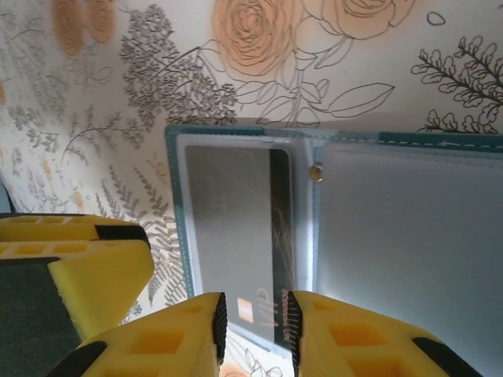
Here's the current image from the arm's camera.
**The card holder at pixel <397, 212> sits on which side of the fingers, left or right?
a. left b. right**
b.

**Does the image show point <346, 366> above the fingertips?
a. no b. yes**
a.

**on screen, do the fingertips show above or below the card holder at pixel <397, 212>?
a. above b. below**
b.

